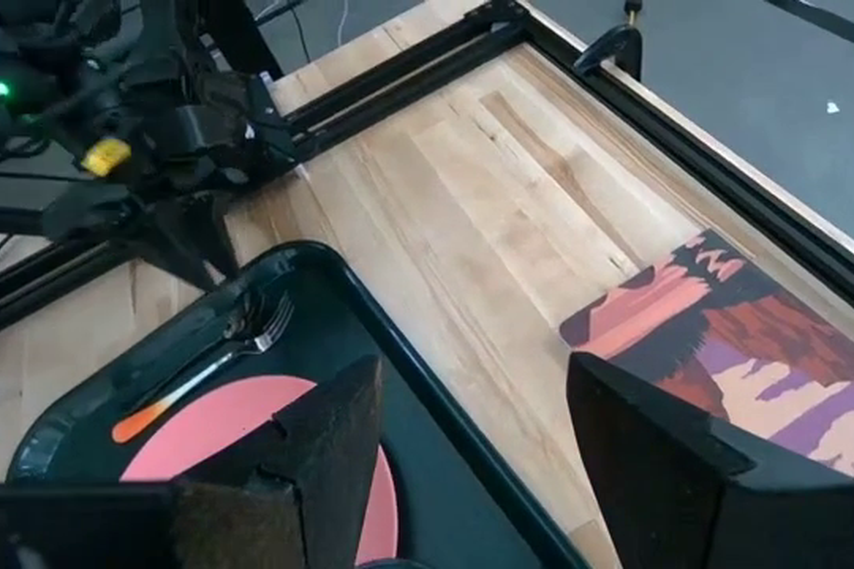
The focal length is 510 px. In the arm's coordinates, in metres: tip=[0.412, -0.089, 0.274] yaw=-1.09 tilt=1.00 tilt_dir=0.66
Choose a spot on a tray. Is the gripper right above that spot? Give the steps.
Tray: at (476, 522)
Going straight down, the gripper lands at: (564, 551)
Gap right in the picture ≈ -0.057 m
Gap up in the picture ≈ 0.022 m
Picture right, in the arm's axes = (cos(yaw), sin(yaw)) = (cos(-1.09), sin(-1.09)) = (0.462, -0.887)
Picture up, in the arm's axes = (-sin(yaw), cos(yaw)) = (0.887, 0.462)
Move = gap right × picture right + gap up × picture up = -0.057 × (0.462, -0.887) + 0.022 × (0.887, 0.462) = (-0.007, 0.061) m
Goal = tip + move = (0.412, -0.089) + (-0.007, 0.061) = (0.405, -0.028) m
Length of the move = √((-0.007)² + 0.061²) = 0.061 m
Lined up (within 0.02 m)? 0.061 ≥ 0.02, so no
